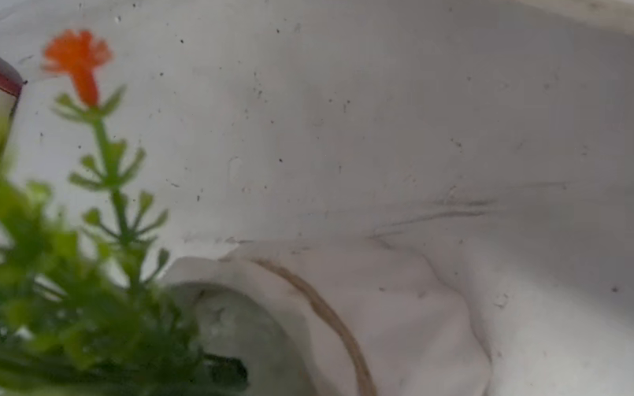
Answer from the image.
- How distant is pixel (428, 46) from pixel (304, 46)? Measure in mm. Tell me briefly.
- It comes to 54mm.
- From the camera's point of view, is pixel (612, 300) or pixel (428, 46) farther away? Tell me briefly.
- Pixel (428, 46) is further.
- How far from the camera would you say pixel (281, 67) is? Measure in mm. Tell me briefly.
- 222mm.
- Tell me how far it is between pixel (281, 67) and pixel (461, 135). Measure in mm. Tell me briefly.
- Approximately 84mm.
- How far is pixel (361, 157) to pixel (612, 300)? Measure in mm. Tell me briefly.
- Straight line: 96mm.
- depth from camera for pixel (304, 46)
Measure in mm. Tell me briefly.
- That's 216mm.
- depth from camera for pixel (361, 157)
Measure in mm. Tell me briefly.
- Roughly 198mm from the viewpoint.
